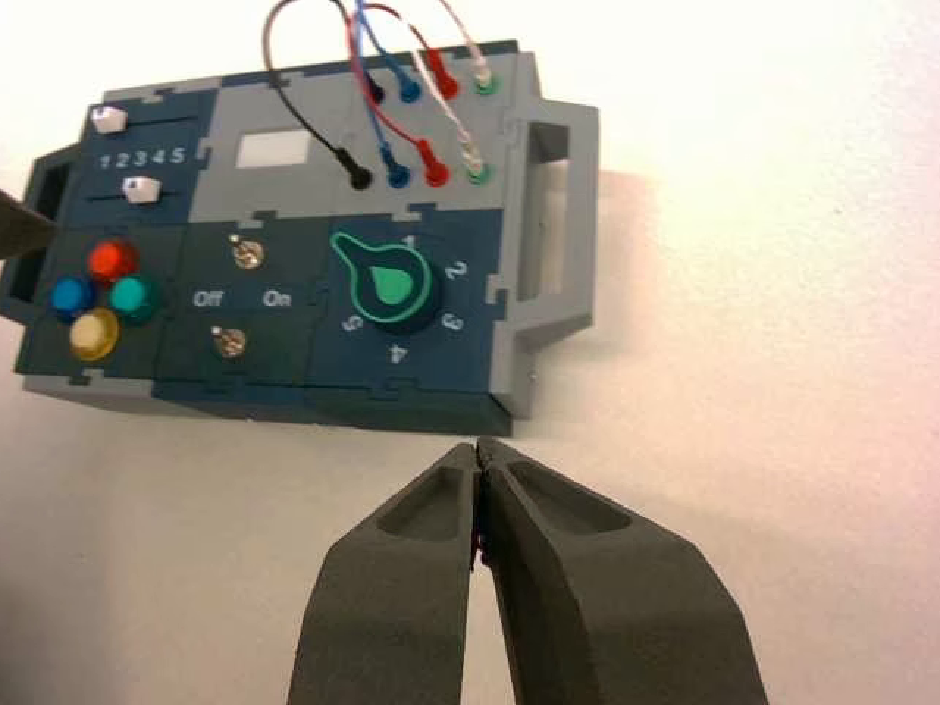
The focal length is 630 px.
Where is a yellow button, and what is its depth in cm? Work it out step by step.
Pixel: (96, 326)
Opposite edges: (94, 309), (94, 360)
Size in the image = 360 - 309 = 51 px
Physical size ≈ 3.1 cm
Distance from the camera = focal length · physical size / size in the image = 630 · 3.1 / 51 = 38.3 cm
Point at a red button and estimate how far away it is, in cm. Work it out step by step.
Pixel: (113, 256)
Opposite edges: (88, 262), (137, 262)
Size in the image = 137 - 88 = 49 px
Physical size ≈ 2.9 cm
Distance from the camera = focal length · physical size / size in the image = 630 · 2.9 / 49 = 37.3 cm
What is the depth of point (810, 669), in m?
0.303
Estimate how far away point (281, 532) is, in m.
0.400
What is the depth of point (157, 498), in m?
0.432
